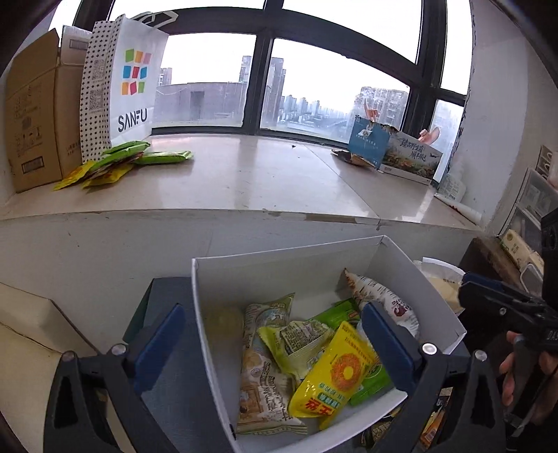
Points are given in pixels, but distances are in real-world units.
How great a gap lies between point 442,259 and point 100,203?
0.784m

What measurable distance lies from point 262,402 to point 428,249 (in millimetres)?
483

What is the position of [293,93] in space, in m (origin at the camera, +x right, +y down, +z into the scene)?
(0.066, -0.556, 0.663)

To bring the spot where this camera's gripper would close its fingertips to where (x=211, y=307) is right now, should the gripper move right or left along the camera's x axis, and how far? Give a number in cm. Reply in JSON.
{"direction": "left", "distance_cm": 8.4}

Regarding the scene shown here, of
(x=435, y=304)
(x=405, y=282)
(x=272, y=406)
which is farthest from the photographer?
(x=405, y=282)

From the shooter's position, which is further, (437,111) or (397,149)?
(437,111)

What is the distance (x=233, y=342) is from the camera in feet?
0.857

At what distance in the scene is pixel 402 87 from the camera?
65.6cm

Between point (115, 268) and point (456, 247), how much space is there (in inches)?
32.38

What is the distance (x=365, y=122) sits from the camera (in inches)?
25.36

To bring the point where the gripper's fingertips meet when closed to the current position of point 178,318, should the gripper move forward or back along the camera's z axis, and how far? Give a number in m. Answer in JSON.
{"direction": "back", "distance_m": 0.033}

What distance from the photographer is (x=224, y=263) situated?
0.753ft

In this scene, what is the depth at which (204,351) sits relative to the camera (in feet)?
0.456

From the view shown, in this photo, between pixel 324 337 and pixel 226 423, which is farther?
pixel 324 337

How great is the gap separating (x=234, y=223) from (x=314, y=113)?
0.682 metres

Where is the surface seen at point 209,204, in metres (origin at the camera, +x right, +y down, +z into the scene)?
(-0.091, -0.052, 0.283)

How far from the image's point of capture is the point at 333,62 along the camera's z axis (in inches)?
23.20

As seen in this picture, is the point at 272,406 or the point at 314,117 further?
the point at 314,117

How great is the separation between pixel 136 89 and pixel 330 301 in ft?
2.414

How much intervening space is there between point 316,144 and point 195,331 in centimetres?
74.9

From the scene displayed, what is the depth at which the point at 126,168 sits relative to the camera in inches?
13.06

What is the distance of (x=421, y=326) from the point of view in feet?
0.806

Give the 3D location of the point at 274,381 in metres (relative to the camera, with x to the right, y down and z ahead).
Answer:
(-0.001, 0.148, 0.192)

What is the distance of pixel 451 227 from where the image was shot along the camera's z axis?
0.404m

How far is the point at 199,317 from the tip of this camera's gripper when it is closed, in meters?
0.077

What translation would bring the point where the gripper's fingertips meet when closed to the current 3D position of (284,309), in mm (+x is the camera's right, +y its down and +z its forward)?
(12, 52, 135)

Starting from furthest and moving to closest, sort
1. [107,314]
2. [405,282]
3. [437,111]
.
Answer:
[437,111] > [107,314] > [405,282]
